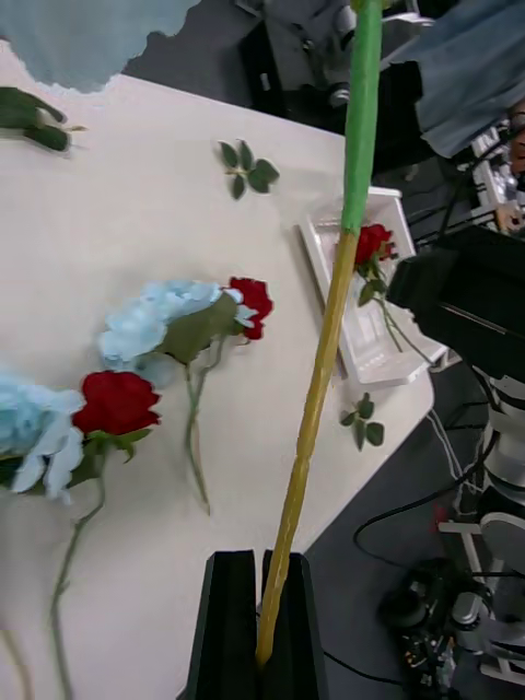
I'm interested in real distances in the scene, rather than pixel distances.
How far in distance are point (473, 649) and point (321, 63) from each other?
3008 millimetres

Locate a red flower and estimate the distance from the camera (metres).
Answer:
(373, 242), 0.846 metres

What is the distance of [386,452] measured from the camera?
897 mm

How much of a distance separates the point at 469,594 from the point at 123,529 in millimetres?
2321

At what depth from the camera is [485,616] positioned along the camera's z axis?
2.081 meters

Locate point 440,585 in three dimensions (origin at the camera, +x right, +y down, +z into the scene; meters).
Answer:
(0.899, 1.178, 2.122)

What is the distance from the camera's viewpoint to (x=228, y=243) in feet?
2.174

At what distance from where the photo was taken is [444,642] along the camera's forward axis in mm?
2034

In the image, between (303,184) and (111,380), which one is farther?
(303,184)

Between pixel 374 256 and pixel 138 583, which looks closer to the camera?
pixel 138 583

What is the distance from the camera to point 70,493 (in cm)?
41.8

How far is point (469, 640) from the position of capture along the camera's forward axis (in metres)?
2.041

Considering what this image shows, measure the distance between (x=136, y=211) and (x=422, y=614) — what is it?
2.117 m

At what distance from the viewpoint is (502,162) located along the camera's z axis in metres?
2.609

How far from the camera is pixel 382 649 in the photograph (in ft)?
6.490

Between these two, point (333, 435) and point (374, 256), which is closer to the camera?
point (333, 435)

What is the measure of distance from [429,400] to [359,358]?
0.365 meters

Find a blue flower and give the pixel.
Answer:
(329, 329)

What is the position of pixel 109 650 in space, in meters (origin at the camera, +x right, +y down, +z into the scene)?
(-0.147, 0.293, 0.414)
